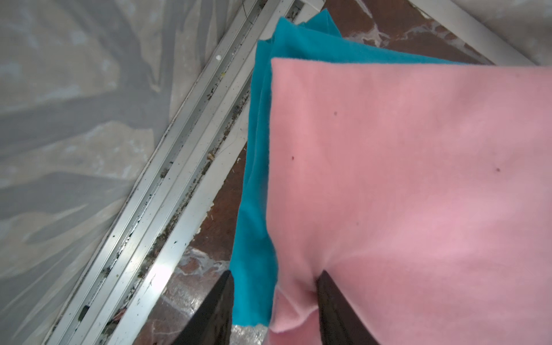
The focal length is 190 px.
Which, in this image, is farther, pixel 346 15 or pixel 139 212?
pixel 139 212

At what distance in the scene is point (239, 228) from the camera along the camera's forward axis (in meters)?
0.113

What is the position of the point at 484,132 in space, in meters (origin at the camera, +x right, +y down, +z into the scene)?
(0.092, -0.016, 0.084)

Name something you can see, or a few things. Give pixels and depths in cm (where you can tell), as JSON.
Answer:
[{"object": "metal edge rail", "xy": [167, 185], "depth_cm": 17.6}, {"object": "folded teal t-shirt", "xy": [254, 209]}]

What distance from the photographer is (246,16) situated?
175 mm

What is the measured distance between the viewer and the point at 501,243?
8.7 cm

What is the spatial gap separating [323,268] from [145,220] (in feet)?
0.546

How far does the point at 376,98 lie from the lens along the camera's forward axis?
90mm

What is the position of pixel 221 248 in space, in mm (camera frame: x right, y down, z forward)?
(-40, 54, 146)

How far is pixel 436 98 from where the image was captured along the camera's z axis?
8.7cm

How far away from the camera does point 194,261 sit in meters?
0.147

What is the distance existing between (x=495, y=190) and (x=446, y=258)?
0.116 ft

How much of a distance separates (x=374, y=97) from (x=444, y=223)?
6.3 centimetres

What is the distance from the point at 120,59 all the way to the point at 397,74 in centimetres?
15.9

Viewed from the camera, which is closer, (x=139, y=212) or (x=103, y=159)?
(x=103, y=159)

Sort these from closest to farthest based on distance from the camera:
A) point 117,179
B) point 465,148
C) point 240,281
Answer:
point 465,148, point 240,281, point 117,179

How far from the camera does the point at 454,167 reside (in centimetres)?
8.6

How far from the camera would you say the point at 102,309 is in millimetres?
182
